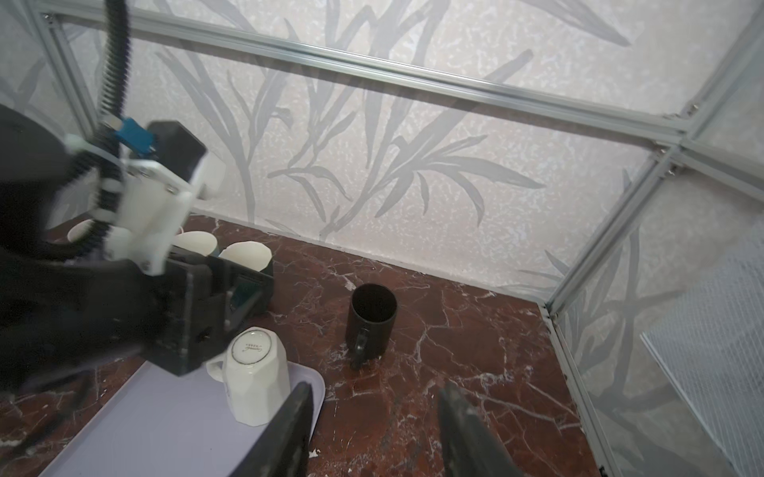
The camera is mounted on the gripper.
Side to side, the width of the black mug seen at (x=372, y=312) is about 7.3 centimeters.
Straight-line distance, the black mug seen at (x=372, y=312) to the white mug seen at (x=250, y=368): 22.5 centimeters.
